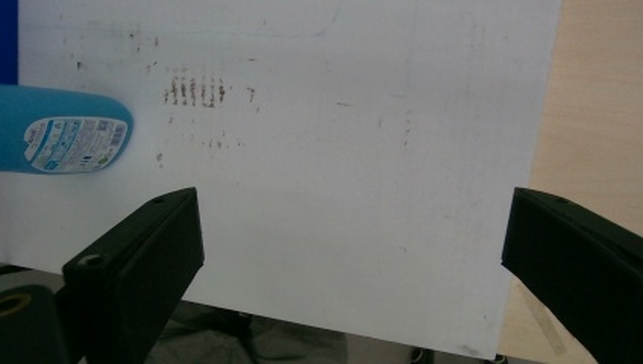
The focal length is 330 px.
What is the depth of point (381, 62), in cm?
31.9
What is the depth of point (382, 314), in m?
0.343
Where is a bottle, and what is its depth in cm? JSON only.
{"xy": [65, 128], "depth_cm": 29.4}
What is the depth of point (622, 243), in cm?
6.6
